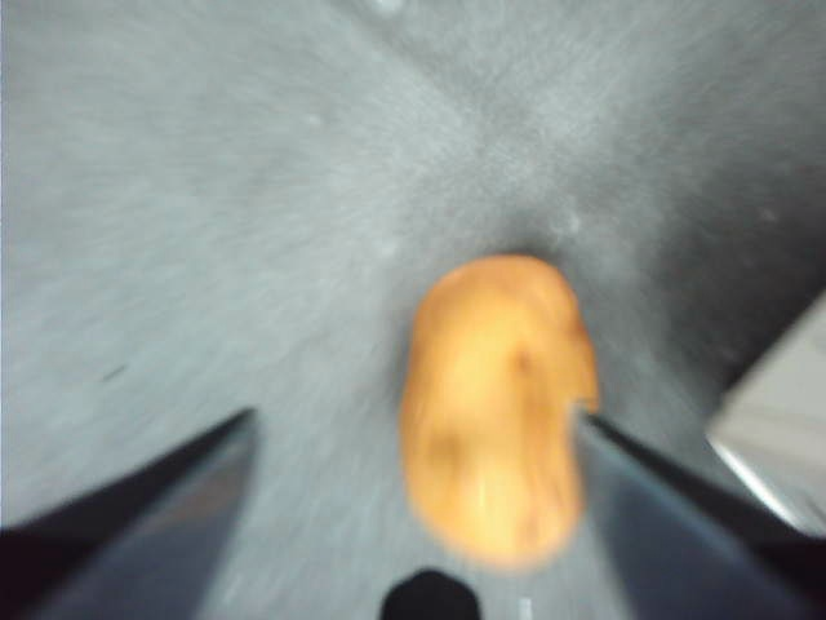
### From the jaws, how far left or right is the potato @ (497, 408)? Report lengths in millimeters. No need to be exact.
right 19 mm

